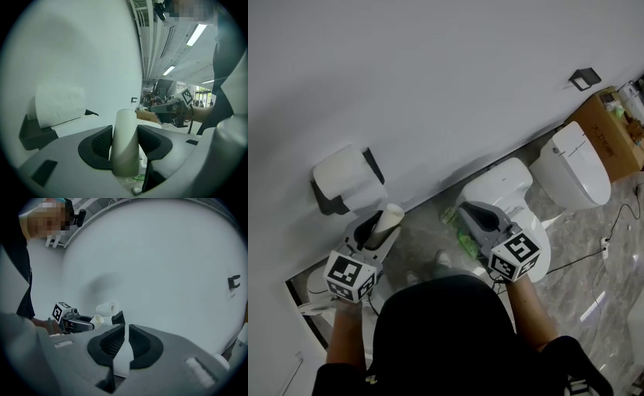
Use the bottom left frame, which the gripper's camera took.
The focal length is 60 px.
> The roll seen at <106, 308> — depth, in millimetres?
Approximately 340 millimetres.
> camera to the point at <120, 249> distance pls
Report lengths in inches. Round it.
Approximately 15 inches.
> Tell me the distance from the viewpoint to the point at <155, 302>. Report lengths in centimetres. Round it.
Approximately 32 centimetres.
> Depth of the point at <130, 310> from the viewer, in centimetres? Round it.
Approximately 37 centimetres.
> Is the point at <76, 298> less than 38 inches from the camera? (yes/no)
Yes.
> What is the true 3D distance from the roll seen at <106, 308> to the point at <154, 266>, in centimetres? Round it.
Approximately 39 centimetres.
